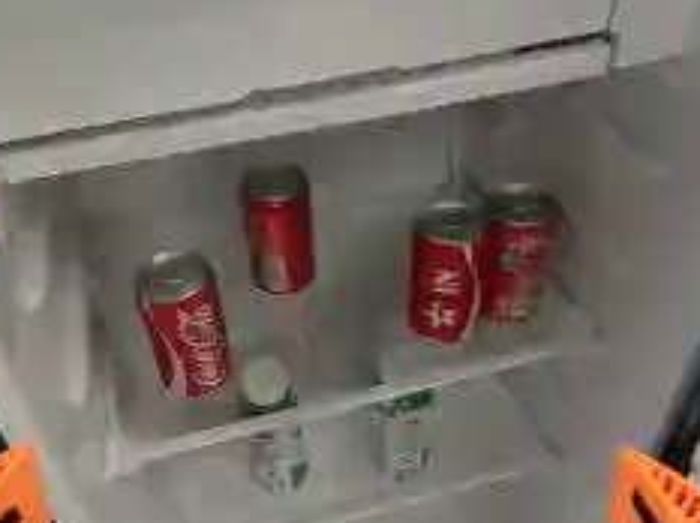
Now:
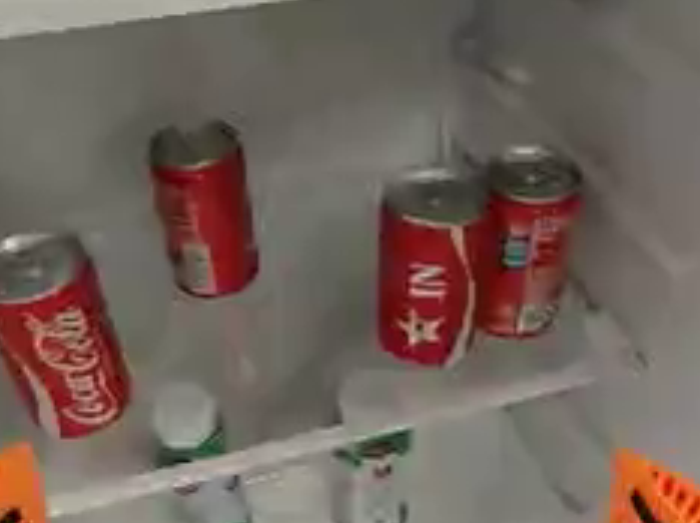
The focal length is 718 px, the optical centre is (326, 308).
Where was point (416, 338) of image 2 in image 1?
[437, 322]
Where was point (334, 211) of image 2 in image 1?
[367, 222]
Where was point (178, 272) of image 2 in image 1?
[258, 274]
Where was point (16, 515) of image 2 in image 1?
on the gripper
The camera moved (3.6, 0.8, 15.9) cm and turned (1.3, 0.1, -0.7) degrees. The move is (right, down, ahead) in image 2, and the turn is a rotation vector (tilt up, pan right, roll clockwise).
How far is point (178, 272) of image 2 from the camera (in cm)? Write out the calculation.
Same point in image 1: (258, 274)
Lens distortion: small
Without the rotation = (258, 274) rotated by (-1.3, -0.1, 0.7) degrees = (257, 289)
Parallax in x = 257 - 178 = 79 px
Pixels from centre = 257 - 326 = -69 px
Depth = (focal length * move right - pixels from centre * move ahead) / parallax = (718 * 3.6 - (-69) * 15.9) / 79 = (2584.8 - (-1097.1)) / 79 = 3681.9 / 79 = 46.6 cm
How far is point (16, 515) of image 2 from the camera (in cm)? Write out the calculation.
Same point in image 1: it moves with the camera, so can't triangulate
Depth: about 16.7 cm
